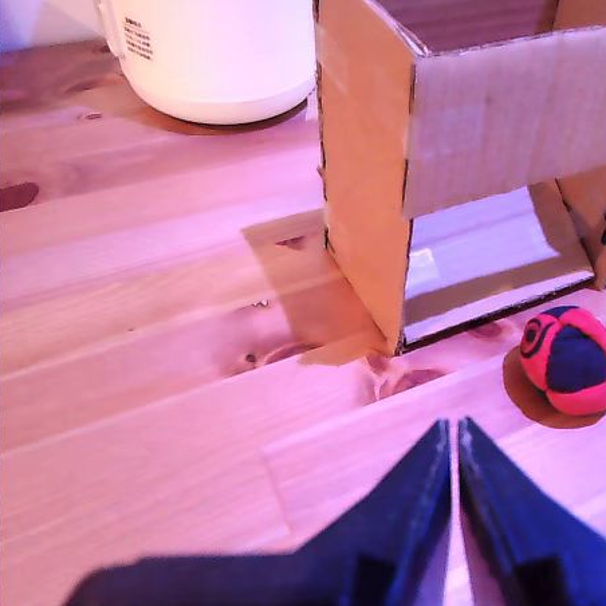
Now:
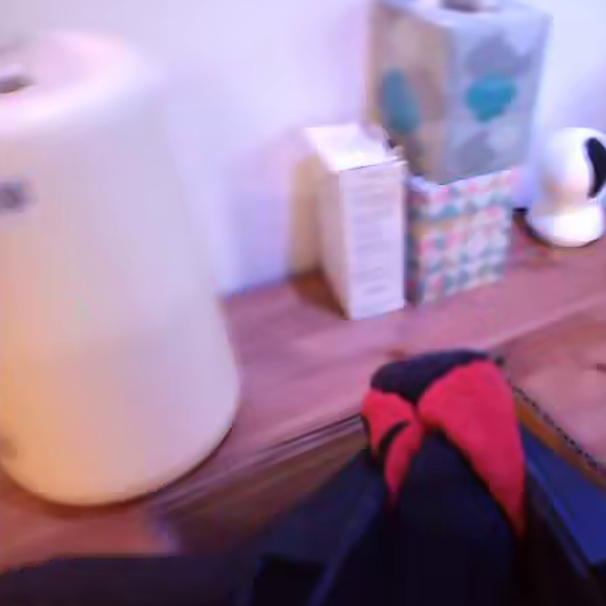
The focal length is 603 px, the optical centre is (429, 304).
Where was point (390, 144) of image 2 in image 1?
out of view
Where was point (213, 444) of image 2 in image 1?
[302, 94]
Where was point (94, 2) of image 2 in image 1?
out of view
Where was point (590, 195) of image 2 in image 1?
out of view
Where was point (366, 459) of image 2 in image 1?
on the gripper
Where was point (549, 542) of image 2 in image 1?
on the gripper
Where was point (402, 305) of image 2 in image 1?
hidden
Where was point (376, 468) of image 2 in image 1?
on the gripper
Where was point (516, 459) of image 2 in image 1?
on the gripper
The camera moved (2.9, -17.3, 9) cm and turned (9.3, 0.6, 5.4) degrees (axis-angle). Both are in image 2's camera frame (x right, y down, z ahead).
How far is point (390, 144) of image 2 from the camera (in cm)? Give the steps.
In image 1: out of view, so can't triangulate
Depth by eye ≈ 50.3 cm
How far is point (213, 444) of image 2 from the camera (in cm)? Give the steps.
In image 1: (302, 94)
Lens distortion: small
With the camera's turn undone = (302, 94) rotated by (-9.3, -0.6, -5.4) degrees = (287, 211)
Parallax in y = 211 - 444 = -233 px
Pixels from centre = 211 - 304 = -93 px
Depth = (focal length · move down - pixels from centre · move ahead) / parallax = (603 · (-17.3) - (-93) · 9) / (-233) = (-10431.9 - (-837)) / (-233) = -9594.9 / (-233) = 41.2 cm
